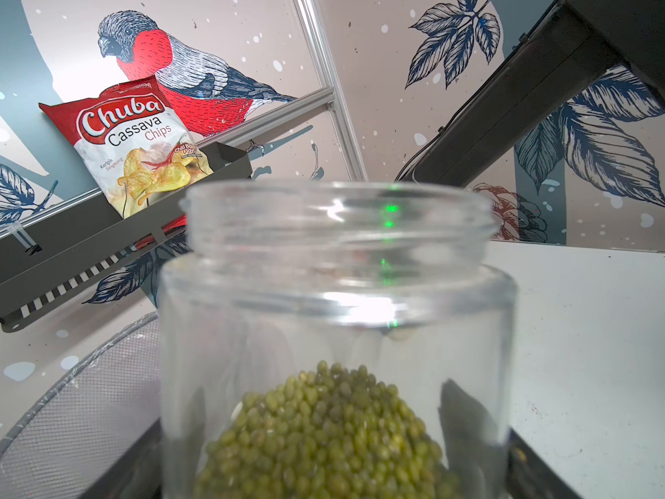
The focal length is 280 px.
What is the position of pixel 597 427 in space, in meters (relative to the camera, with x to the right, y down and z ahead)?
(0.304, 0.192, 0.345)

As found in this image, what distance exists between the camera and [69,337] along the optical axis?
0.472m

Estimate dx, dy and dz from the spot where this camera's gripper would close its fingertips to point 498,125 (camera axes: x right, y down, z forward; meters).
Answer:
(0.149, -0.150, 0.155)

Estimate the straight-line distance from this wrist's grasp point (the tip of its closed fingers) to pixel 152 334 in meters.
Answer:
0.341

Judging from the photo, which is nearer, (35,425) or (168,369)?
(168,369)

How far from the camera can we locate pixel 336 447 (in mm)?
70

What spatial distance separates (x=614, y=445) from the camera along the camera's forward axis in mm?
329

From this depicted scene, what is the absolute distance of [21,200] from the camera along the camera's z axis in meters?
0.416

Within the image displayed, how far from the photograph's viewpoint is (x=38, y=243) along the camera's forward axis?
39.5 centimetres

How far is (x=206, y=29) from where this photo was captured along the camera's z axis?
0.583 m

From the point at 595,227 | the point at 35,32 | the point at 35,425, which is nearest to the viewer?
the point at 35,425

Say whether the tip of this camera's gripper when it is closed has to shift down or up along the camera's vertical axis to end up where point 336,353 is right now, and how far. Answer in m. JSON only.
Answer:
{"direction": "up", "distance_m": 0.022}

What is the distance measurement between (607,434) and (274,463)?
0.453 meters

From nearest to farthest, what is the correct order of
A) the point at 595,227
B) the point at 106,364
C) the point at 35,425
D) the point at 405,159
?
1. the point at 35,425
2. the point at 106,364
3. the point at 595,227
4. the point at 405,159

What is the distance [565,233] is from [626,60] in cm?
57.8

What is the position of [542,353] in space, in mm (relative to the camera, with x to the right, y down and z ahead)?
(307, 143, 433)

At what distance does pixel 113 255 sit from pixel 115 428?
0.208 m

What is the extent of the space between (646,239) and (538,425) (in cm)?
45.9

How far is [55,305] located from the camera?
342 mm

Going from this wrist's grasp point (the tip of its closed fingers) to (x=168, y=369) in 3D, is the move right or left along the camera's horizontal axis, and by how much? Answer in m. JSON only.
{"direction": "left", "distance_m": 0.043}

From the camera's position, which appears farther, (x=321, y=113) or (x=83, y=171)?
(x=321, y=113)

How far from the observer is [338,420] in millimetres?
62

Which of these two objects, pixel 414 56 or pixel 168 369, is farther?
pixel 414 56

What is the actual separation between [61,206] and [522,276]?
811mm

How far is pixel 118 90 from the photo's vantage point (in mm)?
462

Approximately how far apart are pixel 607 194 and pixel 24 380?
109.0 centimetres

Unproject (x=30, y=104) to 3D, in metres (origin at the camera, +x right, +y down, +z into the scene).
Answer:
(-0.484, -0.217, 0.415)
